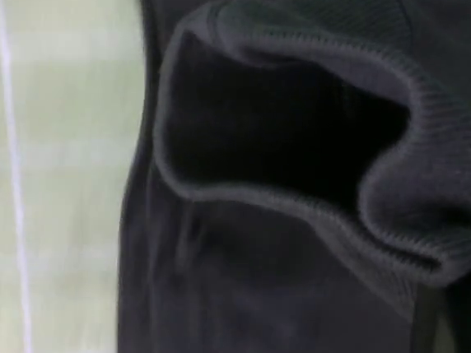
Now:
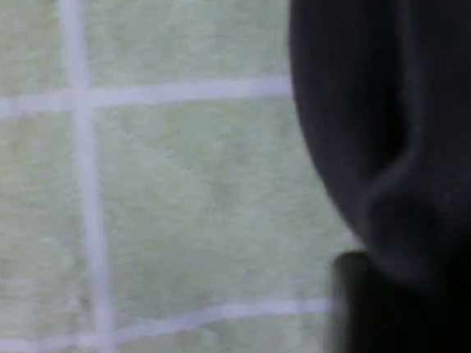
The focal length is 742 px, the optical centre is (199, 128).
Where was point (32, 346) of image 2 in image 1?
out of view
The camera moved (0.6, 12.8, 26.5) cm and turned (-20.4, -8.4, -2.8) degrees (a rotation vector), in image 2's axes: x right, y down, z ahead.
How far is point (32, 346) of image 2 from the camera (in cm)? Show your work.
Same point in image 1: out of view, so can't triangulate
Depth by eye ≈ 12.0 cm
